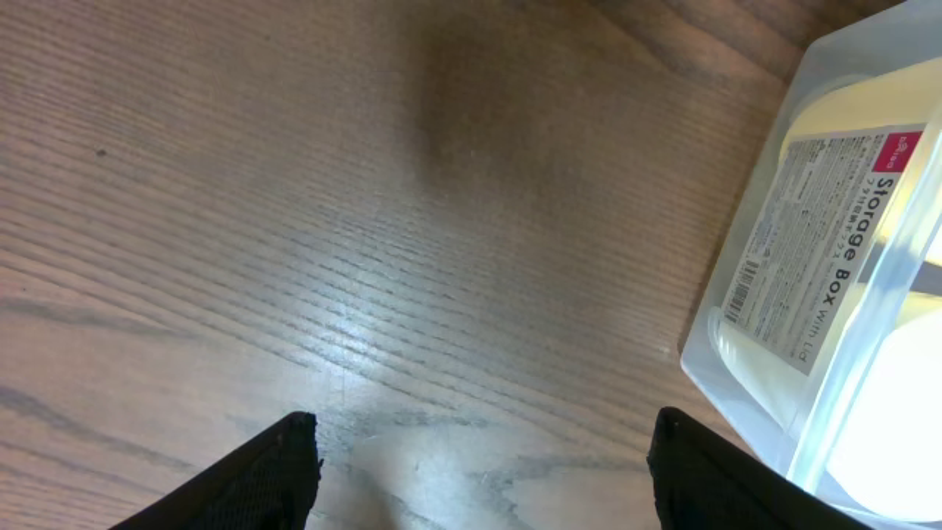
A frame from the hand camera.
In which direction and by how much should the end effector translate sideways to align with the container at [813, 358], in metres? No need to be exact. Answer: 0.10 to the right
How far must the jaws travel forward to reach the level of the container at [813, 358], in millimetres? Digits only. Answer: 49
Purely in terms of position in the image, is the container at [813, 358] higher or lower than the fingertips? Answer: higher
